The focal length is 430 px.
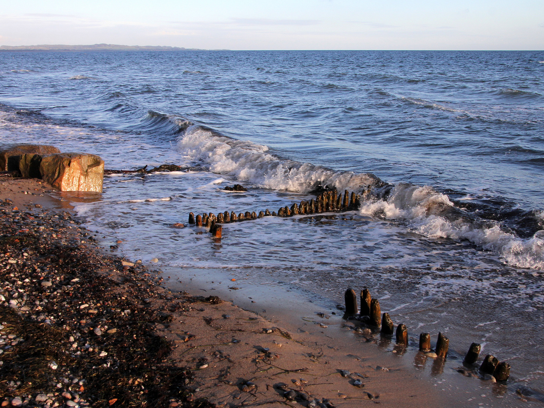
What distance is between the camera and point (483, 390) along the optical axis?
13.8 feet

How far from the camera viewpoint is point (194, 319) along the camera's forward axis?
4.89 m

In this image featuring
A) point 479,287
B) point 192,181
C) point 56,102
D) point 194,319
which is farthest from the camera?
point 56,102

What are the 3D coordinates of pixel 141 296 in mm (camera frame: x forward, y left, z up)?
(5344, 1627, -1155)

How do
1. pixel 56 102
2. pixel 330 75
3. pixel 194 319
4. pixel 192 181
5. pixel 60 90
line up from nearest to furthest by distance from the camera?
pixel 194 319
pixel 192 181
pixel 56 102
pixel 60 90
pixel 330 75

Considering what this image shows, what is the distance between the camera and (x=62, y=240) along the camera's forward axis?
7.01 meters

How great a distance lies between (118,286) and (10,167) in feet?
24.0

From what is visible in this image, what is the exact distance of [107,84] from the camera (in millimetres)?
41923

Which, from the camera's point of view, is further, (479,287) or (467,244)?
(467,244)

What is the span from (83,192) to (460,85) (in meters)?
34.4

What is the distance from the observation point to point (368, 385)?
4.09 meters

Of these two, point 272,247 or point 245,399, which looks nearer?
point 245,399

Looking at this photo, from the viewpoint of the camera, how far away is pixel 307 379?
4.02 m

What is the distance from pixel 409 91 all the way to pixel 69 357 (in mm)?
33713

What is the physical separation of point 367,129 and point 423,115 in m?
4.42

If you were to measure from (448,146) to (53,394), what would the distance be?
660 inches

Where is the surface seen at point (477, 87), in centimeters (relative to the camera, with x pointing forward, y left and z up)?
(3467, -1671, 948)

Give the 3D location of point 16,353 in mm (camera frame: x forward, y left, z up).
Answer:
(3849, 2294, -1347)

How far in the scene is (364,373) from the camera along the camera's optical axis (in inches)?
168

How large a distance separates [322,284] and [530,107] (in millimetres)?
24092

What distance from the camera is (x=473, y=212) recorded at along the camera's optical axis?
995 centimetres

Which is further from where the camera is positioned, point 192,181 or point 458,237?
point 192,181

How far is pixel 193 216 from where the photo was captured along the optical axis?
29.2 ft
